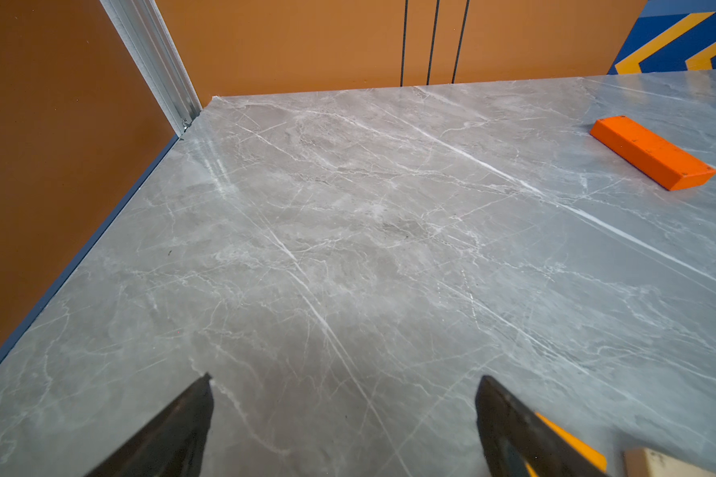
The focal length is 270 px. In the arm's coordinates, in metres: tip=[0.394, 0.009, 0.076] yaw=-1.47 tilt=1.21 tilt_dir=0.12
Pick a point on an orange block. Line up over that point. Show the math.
Orange block: at (662, 162)
Going straight down, the gripper lands at: (354, 427)
Gap right in the image ≈ 0.258 m
Gap up in the image ≈ 0.165 m
Image right, in the arm's axes = (cos(yaw), sin(yaw)) = (cos(-1.47), sin(-1.47)) = (0.101, -0.995)
Image up, in the arm's axes = (-sin(yaw), cos(yaw)) = (0.995, 0.101)
Move = gap right · image right + gap up · image up = 0.258 · (0.101, -0.995) + 0.165 · (0.995, 0.101) = (0.190, -0.240) m
New position = tip + move = (0.394, 0.009) + (0.190, -0.240) = (0.584, -0.231) m
Length of the move = √(0.190² + (-0.240)²) = 0.306 m
Lined up to begin with (within 0.02 m)? 0.306 ≥ 0.02, so no
